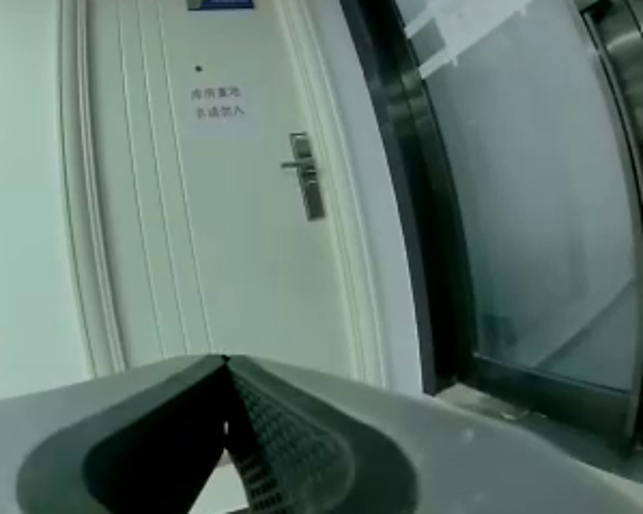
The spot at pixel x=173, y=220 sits 37.4 inches from the camera.
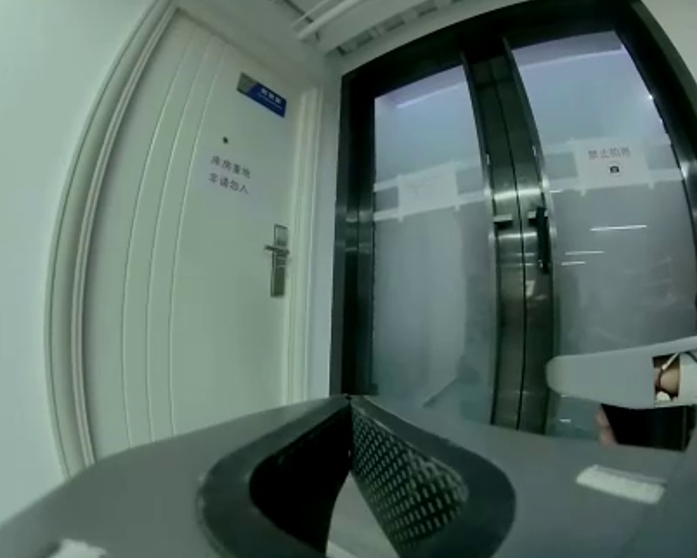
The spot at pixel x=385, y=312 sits 53.3 inches from the camera.
